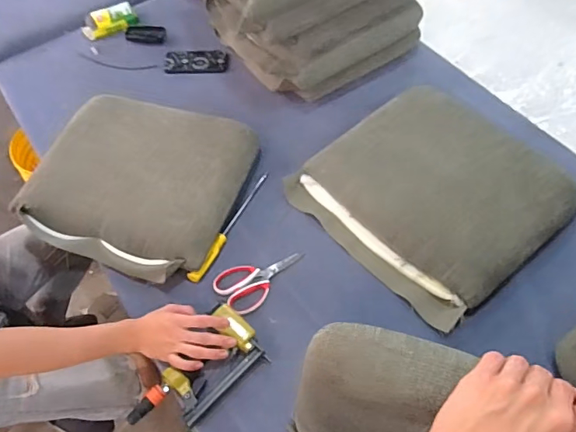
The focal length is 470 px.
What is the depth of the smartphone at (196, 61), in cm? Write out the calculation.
Opposite edges: (163, 63), (229, 61)
Actual size across the line of sight ~ 17.5 cm
Size in pixels = sqrt((229 - 163)**2 + (63 - 61)**2) = 66 px
Depth = focal length * actual size / size in pixels = 470 * 17.5 / 66 = 124.6 cm
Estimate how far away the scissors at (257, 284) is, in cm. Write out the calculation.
Opposite edges: (297, 253), (241, 314)
Actual size across the line of sight ~ 16.0 cm
Size in pixels = sqrt((297 - 241)**2 + (314 - 253)**2) = 83 px
Depth = focal length * actual size / size in pixels = 470 * 16.0 / 83 = 90.6 cm
